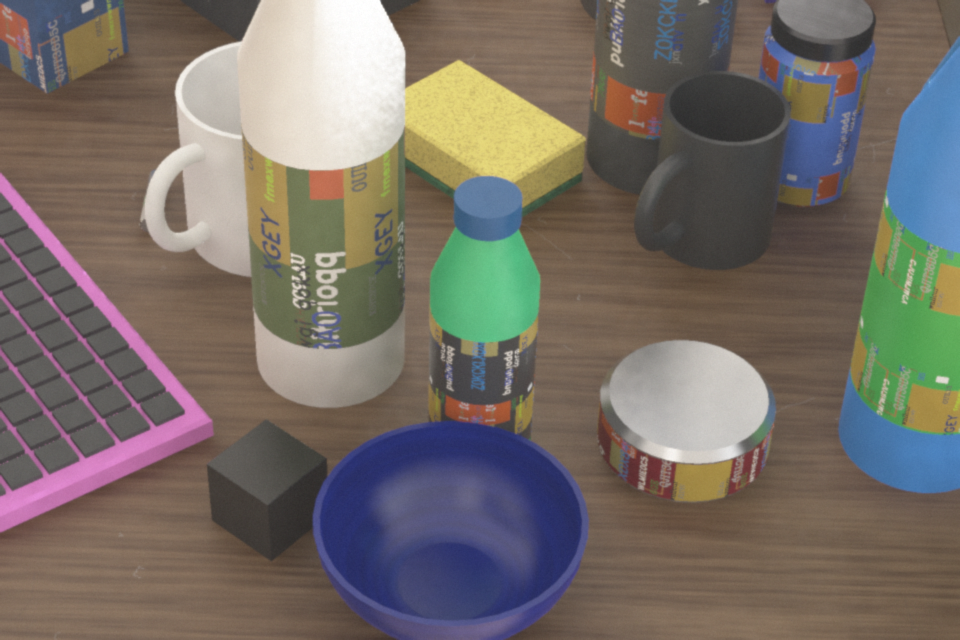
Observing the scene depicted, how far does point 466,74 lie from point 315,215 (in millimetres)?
272

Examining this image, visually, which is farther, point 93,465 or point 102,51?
point 102,51

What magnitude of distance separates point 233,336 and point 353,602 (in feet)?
0.743

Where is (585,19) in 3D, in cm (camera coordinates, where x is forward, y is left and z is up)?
(127.3, -6.7, 19.0)

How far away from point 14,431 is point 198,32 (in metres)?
0.369

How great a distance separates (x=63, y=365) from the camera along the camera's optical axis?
1.000 metres

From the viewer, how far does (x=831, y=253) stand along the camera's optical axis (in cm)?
110.7

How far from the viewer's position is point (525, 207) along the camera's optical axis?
44.12 inches

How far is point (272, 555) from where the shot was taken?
0.928 metres

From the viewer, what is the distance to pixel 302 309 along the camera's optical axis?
96.5cm

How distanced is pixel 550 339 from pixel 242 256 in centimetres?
17.1

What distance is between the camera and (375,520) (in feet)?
3.058

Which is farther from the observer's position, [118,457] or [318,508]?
[118,457]

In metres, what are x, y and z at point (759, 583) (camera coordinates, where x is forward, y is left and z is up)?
(0.928, -0.129, -0.122)

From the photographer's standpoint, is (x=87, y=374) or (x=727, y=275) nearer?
(x=87, y=374)

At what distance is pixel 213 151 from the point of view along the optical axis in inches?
40.56

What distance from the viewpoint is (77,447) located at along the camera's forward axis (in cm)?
96.1
